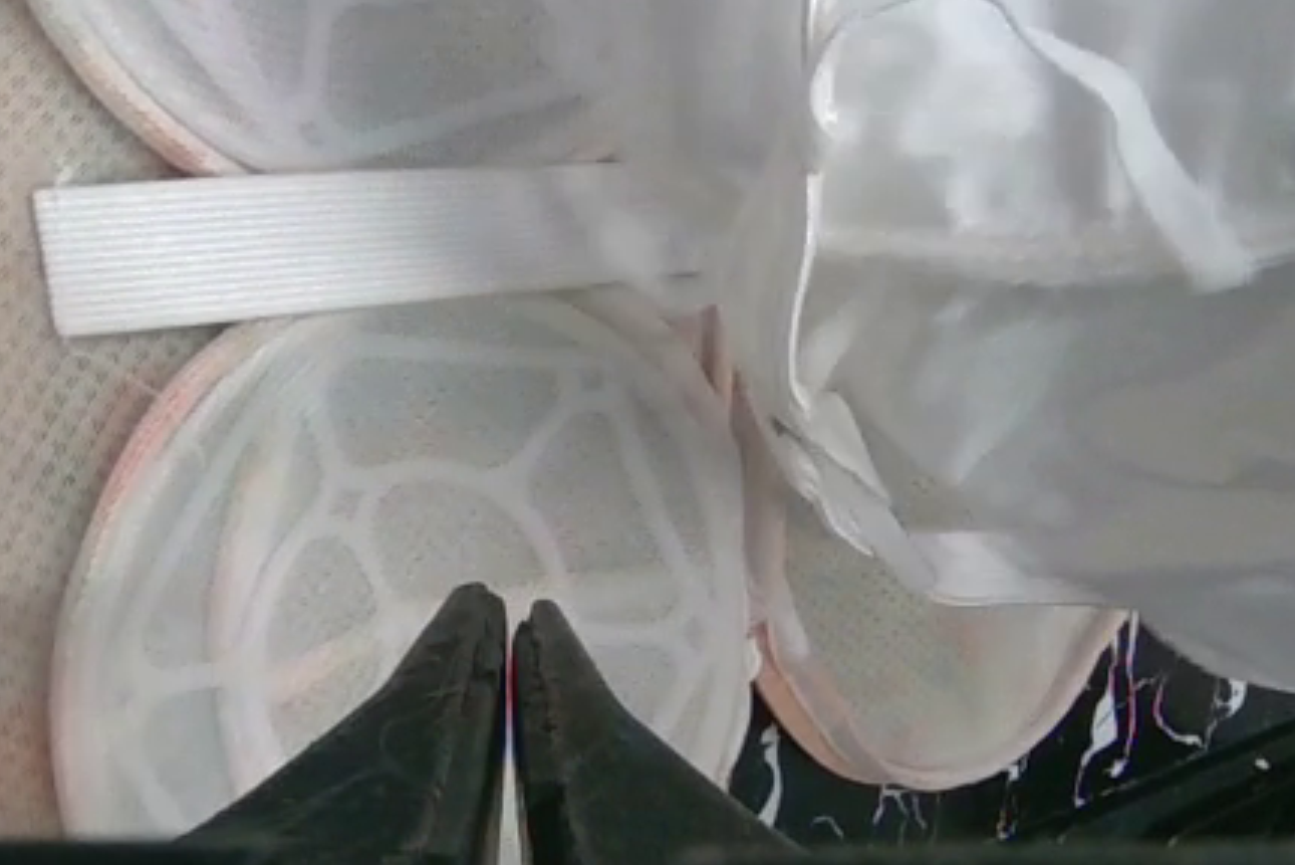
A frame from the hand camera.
1. open gripper how much for the white elastic strap at x=188, y=251? Roughly is fine.
2 cm.
2. From where this photo was taken, how far away is the white elastic strap at x=188, y=251?
A) 44 cm B) 20 cm C) 4 cm D) 10 cm
B
